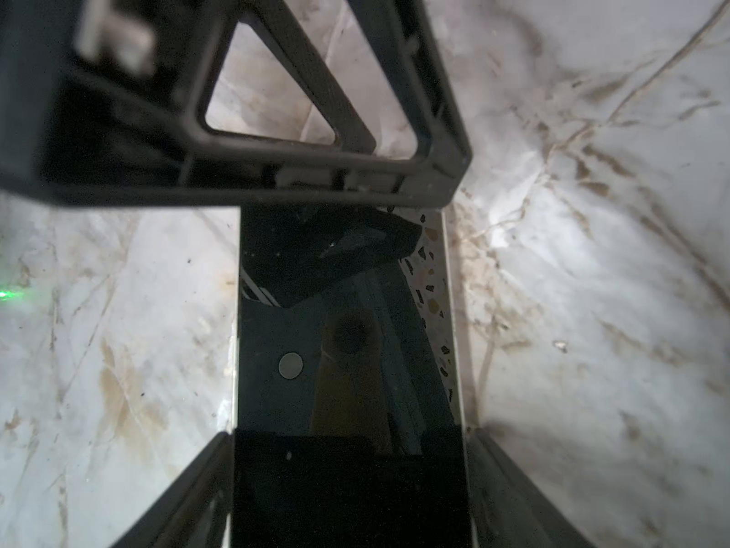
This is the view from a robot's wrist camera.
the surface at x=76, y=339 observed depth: 157 millimeters.
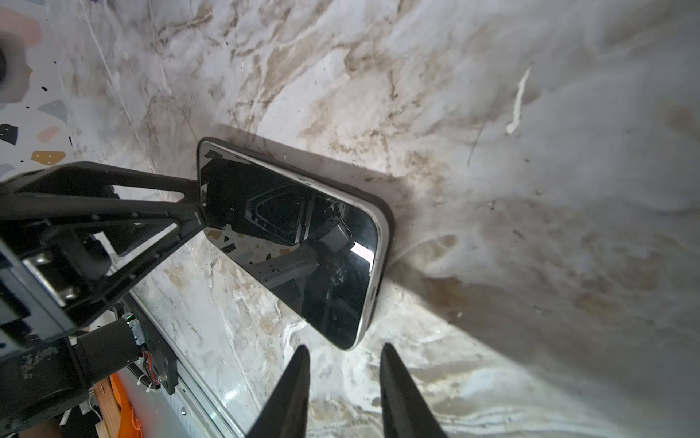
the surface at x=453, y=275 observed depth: 101 millimeters.
